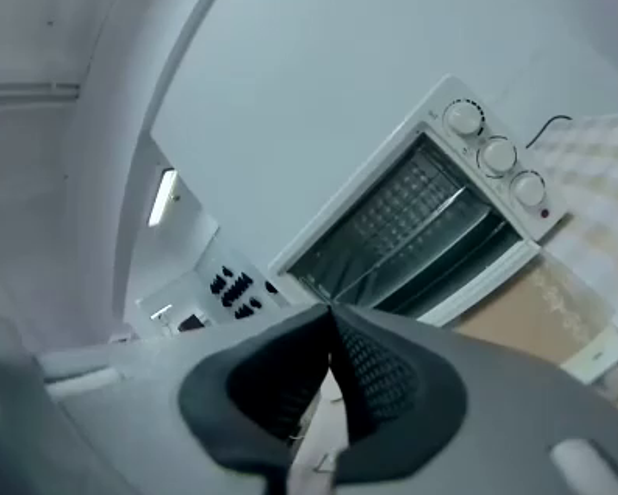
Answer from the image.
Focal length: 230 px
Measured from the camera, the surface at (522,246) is 258 mm away.
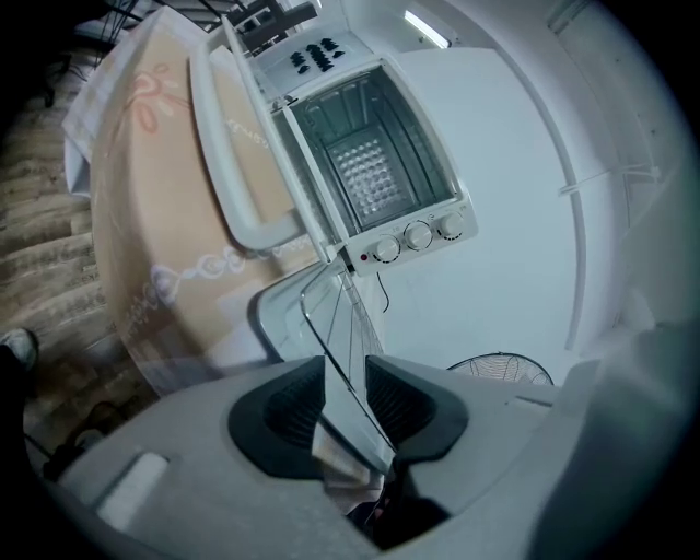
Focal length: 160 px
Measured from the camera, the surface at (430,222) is 271 mm away.
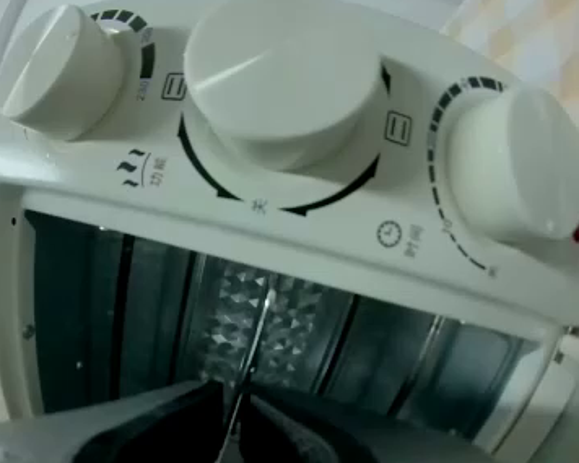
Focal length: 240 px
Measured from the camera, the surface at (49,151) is 52 mm away.
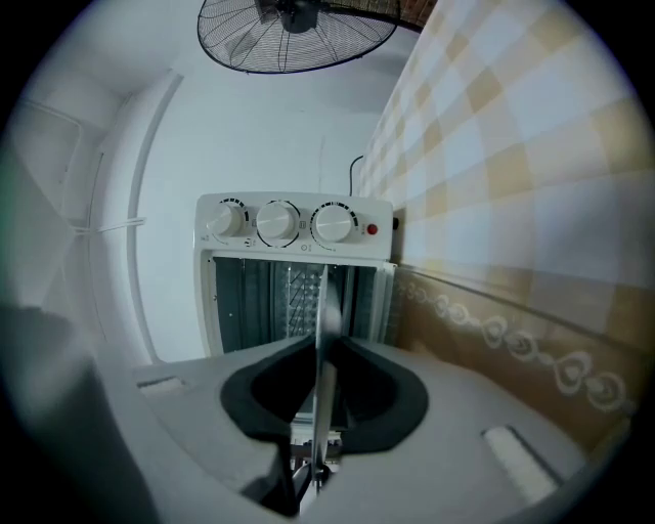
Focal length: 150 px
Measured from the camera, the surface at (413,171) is 160 mm away.
